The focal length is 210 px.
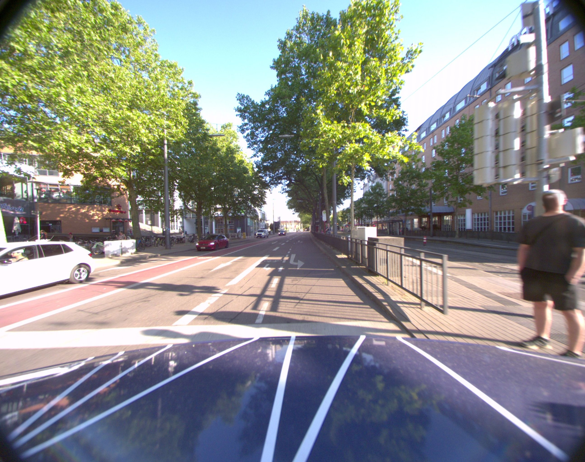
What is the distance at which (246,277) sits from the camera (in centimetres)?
738

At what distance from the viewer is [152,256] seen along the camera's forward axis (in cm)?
1428

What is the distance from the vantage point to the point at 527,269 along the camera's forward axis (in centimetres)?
239

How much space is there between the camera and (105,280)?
25.7ft

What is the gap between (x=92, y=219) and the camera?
35.8m

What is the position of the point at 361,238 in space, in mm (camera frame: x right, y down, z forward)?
(2507, 196, 7551)

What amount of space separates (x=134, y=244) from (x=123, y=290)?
33.6ft

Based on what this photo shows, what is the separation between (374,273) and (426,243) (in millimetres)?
17264

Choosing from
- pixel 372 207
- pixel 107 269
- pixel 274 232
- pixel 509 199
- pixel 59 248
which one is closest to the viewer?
pixel 59 248

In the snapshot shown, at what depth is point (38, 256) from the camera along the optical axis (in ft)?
19.3

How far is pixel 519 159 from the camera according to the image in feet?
10.8

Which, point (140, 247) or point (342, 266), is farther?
point (140, 247)

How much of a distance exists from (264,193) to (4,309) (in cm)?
4003

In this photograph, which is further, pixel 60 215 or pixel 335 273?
pixel 60 215

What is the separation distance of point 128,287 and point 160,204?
17.1 m

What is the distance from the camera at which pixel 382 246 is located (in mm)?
5643

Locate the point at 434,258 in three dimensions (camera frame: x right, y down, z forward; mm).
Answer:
(7314, 1291, 10682)

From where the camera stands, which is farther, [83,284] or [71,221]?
[71,221]

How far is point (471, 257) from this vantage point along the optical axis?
1086cm

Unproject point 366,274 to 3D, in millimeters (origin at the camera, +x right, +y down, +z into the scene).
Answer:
(2308, 1318, 6535)

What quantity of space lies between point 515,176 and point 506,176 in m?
0.11

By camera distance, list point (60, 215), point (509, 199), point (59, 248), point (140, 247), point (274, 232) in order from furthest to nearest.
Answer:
1. point (274, 232)
2. point (60, 215)
3. point (509, 199)
4. point (140, 247)
5. point (59, 248)

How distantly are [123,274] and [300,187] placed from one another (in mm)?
27915
